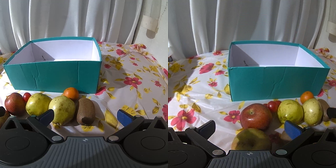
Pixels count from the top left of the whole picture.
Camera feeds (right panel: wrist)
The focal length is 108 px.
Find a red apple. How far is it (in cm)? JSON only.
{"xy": [255, 116], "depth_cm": 19.8}
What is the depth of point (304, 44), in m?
0.65
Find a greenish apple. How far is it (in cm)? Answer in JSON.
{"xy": [251, 139], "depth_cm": 16.0}
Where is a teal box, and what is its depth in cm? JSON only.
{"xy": [278, 83], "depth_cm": 25.3}
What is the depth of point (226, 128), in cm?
23.0
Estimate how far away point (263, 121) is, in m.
0.20
